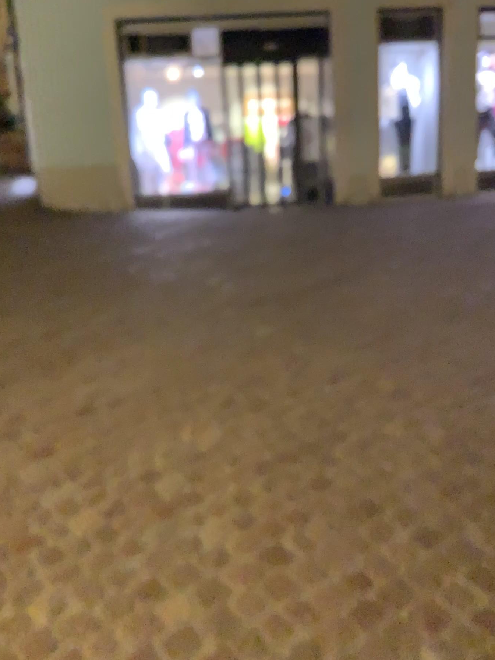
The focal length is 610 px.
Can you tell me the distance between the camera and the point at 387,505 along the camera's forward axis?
211 cm

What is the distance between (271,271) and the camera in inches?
191

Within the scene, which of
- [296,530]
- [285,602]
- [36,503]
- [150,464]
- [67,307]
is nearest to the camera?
[285,602]

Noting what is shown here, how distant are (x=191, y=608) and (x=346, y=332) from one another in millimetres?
2203

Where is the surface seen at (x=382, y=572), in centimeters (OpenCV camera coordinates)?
(40, 72, 183)

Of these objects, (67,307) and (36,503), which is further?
(67,307)

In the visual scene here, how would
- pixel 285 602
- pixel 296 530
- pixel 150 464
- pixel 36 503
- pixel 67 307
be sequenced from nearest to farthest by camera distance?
1. pixel 285 602
2. pixel 296 530
3. pixel 36 503
4. pixel 150 464
5. pixel 67 307

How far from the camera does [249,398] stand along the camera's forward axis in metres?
2.87

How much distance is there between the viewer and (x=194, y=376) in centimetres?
310

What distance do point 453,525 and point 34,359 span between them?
231 centimetres

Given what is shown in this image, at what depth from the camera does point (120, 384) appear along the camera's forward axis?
9.89ft

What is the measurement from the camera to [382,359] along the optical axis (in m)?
3.26

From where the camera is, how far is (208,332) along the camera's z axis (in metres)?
3.65

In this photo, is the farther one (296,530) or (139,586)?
(296,530)

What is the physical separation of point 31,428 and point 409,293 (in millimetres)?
2743

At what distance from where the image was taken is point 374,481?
2.25 meters

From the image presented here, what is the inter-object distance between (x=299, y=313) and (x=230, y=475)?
5.99 feet

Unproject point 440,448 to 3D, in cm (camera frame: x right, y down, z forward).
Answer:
(78, 48, 246)

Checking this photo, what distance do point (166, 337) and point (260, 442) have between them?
1.27 metres

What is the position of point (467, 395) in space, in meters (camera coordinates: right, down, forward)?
(1.04, 0.31, 2.88)

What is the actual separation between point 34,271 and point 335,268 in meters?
2.46

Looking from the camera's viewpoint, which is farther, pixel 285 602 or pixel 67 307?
pixel 67 307

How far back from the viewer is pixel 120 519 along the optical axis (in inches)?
80.8
